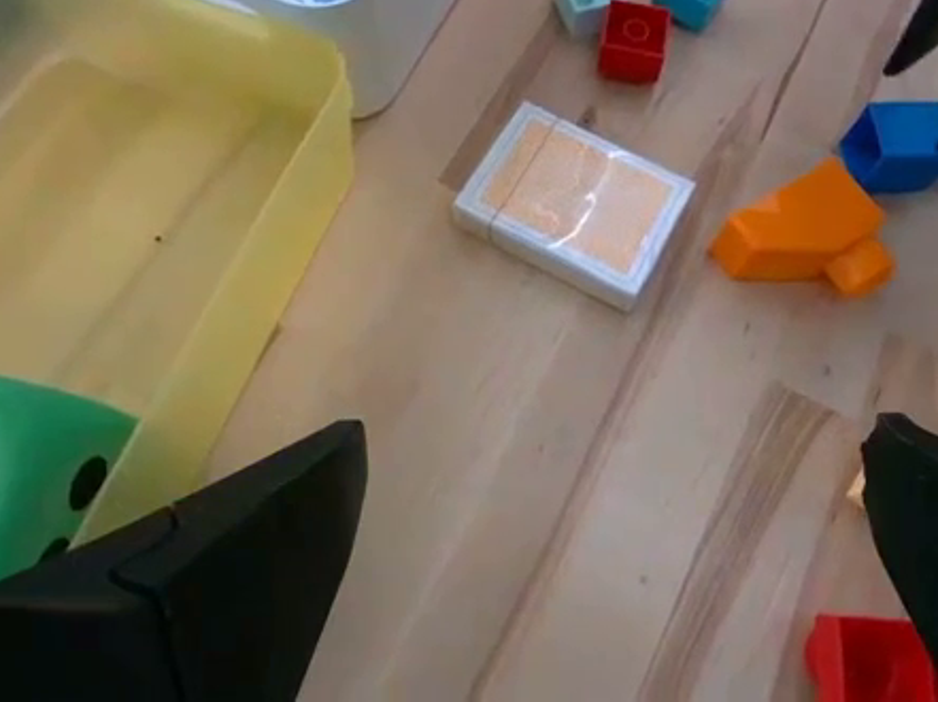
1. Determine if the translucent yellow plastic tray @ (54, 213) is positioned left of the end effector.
Yes
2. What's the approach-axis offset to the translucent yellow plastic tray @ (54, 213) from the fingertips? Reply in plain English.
Only counting the approach direction, the translucent yellow plastic tray @ (54, 213) is forward of the fingertip plane by 209 millimeters.
